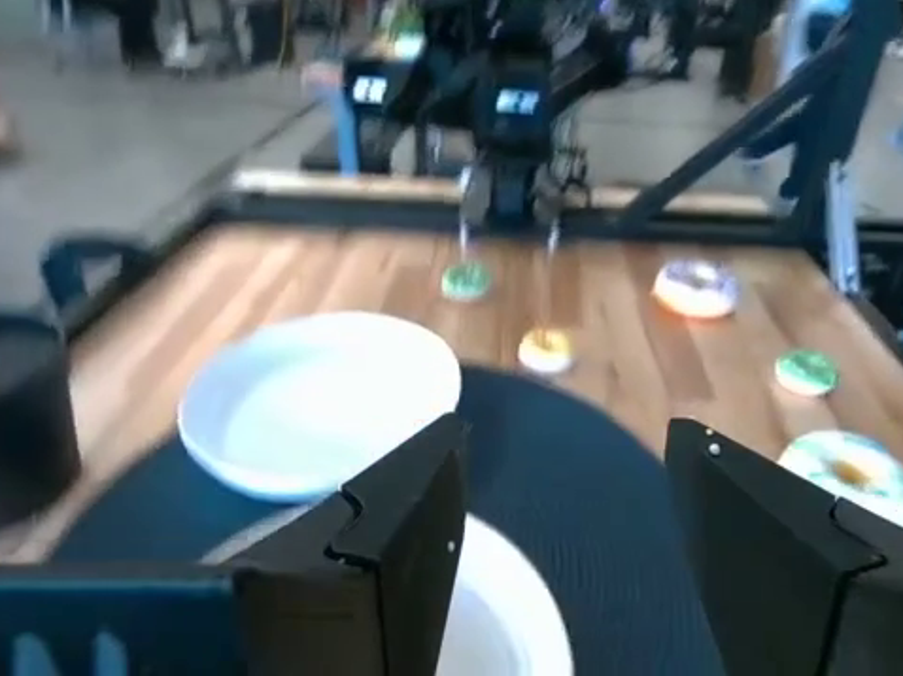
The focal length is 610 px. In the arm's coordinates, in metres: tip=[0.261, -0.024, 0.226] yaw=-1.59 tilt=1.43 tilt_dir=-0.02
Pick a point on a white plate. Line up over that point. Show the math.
White plate: pixel (320, 391)
Spot straight below the gripper: below the picture
Offset right in the picture ≈ -0.162 m
Offset up in the picture ≈ 0.311 m
Picture right, in the arm's axes = (cos(yaw), sin(yaw)) = (cos(-1.59), sin(-1.59)) = (-0.019, -1.000)
Picture up, in the arm's axes = (-sin(yaw), cos(yaw)) = (1.000, -0.019)
Move = offset right · picture right + offset up · picture up = -0.162 · (-0.019, -1.000) + 0.311 · (1.000, -0.019) = (0.314, 0.156) m
Target = tip + move = (0.261, -0.024) + (0.314, 0.156) = (0.575, 0.132) m
Distance to move = √(0.314² + 0.156²) = 0.351 m
Lined up already (within 0.02 m)? 0.351 ≥ 0.02, so no
